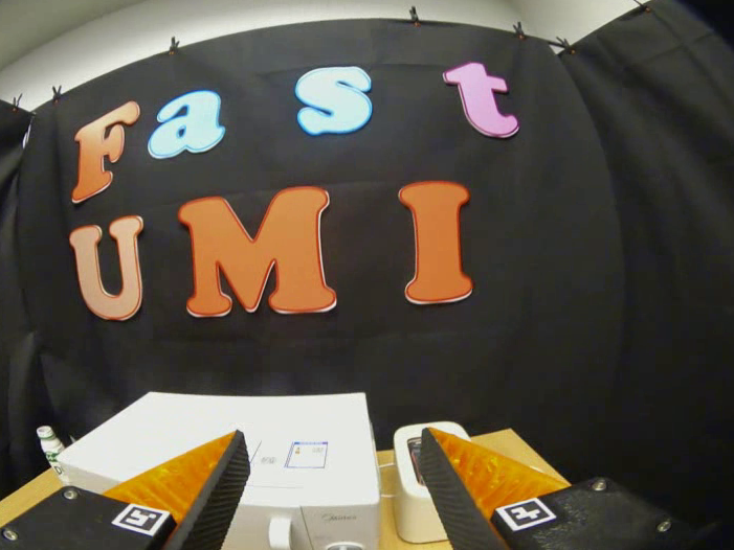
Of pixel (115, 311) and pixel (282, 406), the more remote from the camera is pixel (115, 311).
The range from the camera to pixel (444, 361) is 75.3 cm.
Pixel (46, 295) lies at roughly 71.9 cm from the camera.
